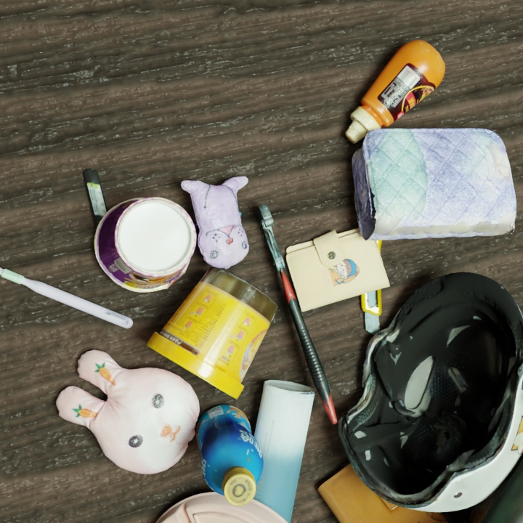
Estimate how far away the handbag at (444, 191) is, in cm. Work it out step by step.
Endpoints: (354, 186), (514, 186)
Actual size ≈ 19.9 cm
Apparent size = 514 - 354 = 160 px
Focal length ≈ 670 px
Distance from the camera = focal length · actual size / apparent size = 670 · 19.9 / 160 = 83.3 cm
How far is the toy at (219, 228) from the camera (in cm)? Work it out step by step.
Endpoints: (225, 180), (225, 269)
Actual size ≈ 10.3 cm
Apparent size = 269 - 180 = 89 px
Distance from the camera = focal length · actual size / apparent size = 670 · 10.3 / 89 = 77.5 cm
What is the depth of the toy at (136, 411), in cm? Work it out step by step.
Endpoints: (62, 389), (181, 457)
Actual size ≈ 15.8 cm
Apparent size = √((181 - 62)² + (457 - 389)²) = 137 px
Distance from the camera = focal length · actual size / apparent size = 670 · 15.8 / 137 = 77.3 cm
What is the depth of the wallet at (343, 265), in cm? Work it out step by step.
Endpoints: (291, 279), (380, 253)
Actual size ≈ 11.6 cm
Apparent size = √((380 - 291)² + (279 - 253)²) = 93 px
Distance from the camera = focal length · actual size / apparent size = 670 · 11.6 / 93 = 83.6 cm
